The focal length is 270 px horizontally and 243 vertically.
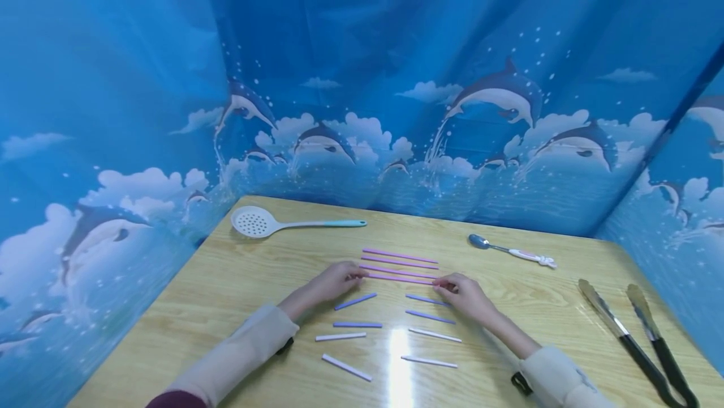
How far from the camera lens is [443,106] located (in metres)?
0.545

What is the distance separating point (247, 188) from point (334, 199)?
0.803ft

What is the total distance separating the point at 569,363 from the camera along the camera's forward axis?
0.347 metres

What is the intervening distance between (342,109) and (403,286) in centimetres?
44.0

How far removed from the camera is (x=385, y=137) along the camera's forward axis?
0.597 metres

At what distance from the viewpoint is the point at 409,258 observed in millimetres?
612

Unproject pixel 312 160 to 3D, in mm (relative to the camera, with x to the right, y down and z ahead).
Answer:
(-130, -125, 688)

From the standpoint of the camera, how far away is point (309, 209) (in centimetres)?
72.5

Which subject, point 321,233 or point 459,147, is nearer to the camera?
point 459,147

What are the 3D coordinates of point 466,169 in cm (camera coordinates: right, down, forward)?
(23.6, -8.8, 61.0)

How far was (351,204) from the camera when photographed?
739 mm

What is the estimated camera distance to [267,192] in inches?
29.64

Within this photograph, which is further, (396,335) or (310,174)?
(310,174)

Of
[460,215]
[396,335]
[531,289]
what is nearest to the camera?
[396,335]

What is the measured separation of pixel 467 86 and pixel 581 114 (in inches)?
9.75

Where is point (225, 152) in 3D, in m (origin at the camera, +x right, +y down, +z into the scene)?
(-0.313, -0.131, 0.614)

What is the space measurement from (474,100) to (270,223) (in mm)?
546

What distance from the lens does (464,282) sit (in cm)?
47.8

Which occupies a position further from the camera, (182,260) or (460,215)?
(460,215)

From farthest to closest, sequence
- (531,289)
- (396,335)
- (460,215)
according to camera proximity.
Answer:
(460,215)
(531,289)
(396,335)

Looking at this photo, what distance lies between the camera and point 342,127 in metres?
0.624

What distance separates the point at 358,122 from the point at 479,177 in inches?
12.20

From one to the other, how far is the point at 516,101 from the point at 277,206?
611mm
